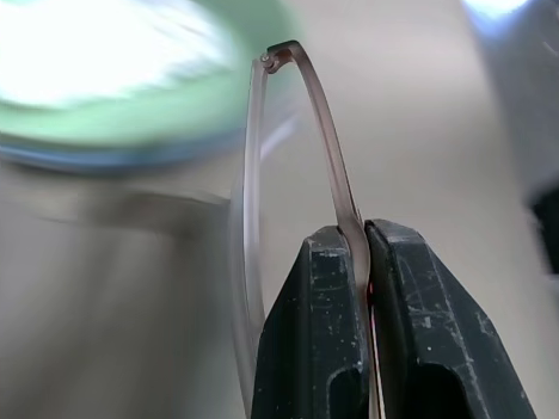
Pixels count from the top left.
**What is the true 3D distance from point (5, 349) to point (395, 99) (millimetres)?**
It comes to 204 mm.

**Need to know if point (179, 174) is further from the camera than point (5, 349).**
yes

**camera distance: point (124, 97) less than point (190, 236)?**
no

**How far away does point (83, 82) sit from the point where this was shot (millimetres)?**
Close to 201 mm.

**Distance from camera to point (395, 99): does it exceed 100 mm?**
yes

